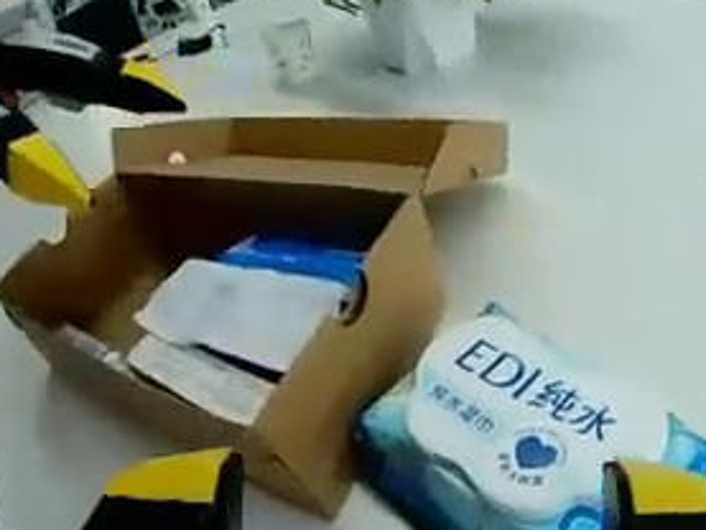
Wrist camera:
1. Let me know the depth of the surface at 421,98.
About 58.9 centimetres.
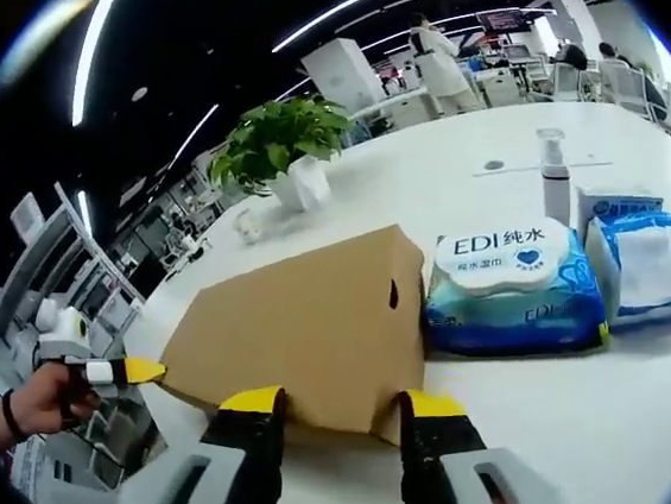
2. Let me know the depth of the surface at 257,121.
About 48.2 centimetres.
